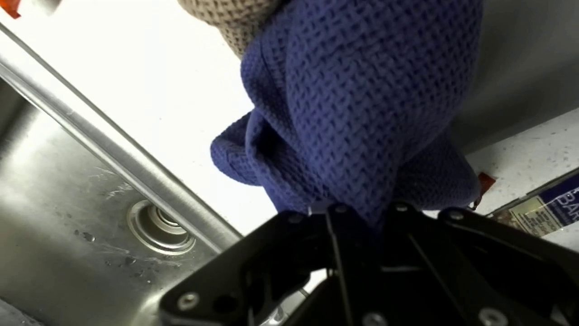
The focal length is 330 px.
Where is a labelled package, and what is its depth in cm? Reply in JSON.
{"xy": [543, 208], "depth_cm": 25.5}
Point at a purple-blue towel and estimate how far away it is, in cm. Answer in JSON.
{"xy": [362, 99], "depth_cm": 12.3}
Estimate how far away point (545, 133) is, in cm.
23.9
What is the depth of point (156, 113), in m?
0.28
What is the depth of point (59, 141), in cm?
47.0
